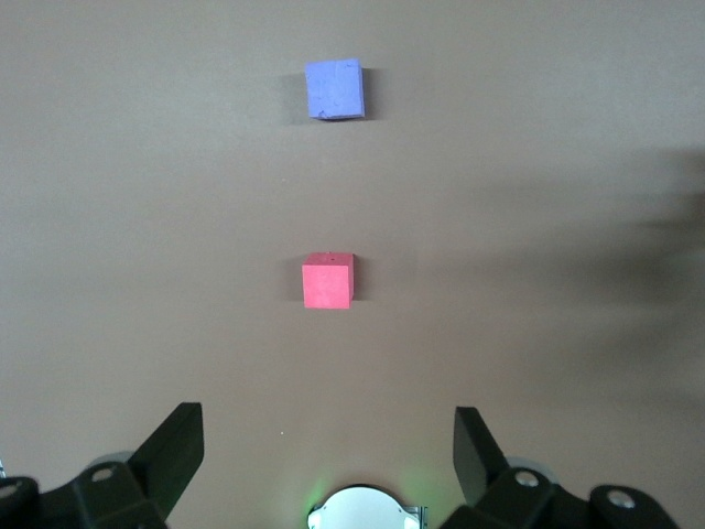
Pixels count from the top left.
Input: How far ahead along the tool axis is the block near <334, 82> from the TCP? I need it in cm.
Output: 34
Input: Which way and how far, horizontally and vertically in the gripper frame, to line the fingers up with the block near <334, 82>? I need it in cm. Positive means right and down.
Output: (-1, -24)
